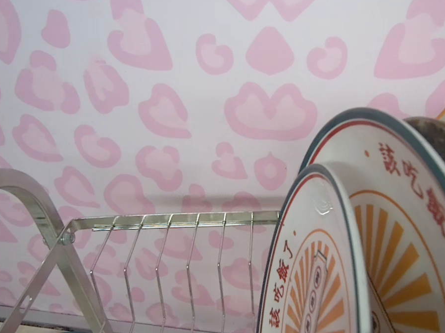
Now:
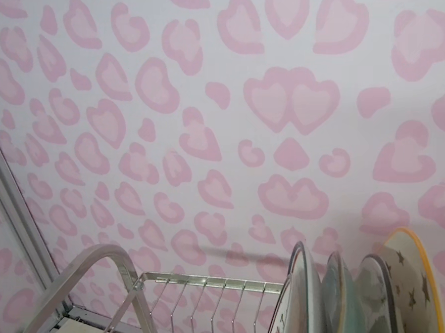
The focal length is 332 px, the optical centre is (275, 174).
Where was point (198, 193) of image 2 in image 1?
[139, 120]
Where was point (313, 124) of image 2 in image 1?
[301, 3]
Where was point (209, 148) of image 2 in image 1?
[154, 51]
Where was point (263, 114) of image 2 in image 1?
out of view
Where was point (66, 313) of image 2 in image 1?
out of view
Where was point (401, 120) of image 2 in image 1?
out of view
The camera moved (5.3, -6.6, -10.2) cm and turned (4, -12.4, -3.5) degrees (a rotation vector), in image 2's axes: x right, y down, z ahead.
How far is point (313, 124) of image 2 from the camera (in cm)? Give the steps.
Match in image 1: (301, 3)
Lens distortion: small, but non-square pixels can throw off triangulation
Estimated depth ≈ 40.8 cm
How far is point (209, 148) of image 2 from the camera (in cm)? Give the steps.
Match in image 1: (154, 51)
Lens distortion: small, but non-square pixels can throw off triangulation
Estimated depth ≈ 47.7 cm
